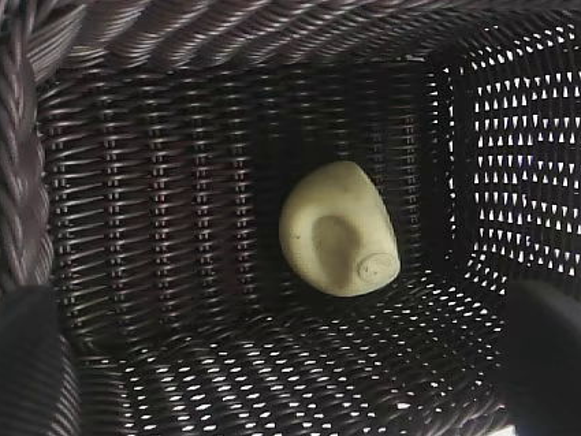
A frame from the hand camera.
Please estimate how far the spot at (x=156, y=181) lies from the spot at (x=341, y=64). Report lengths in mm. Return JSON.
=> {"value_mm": 105}
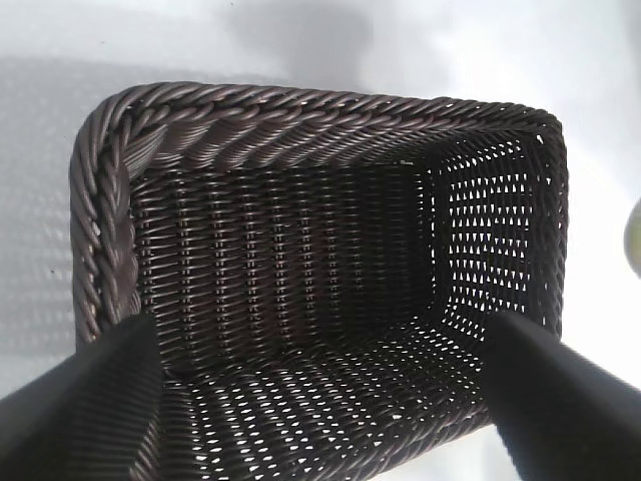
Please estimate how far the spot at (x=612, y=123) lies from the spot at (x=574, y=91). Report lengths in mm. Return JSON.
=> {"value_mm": 77}
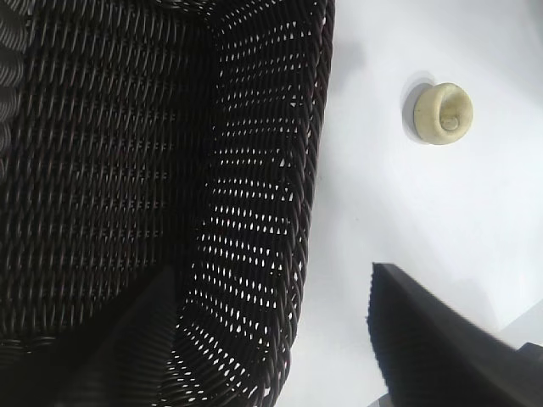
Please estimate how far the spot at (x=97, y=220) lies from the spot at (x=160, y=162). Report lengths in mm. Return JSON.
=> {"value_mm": 59}
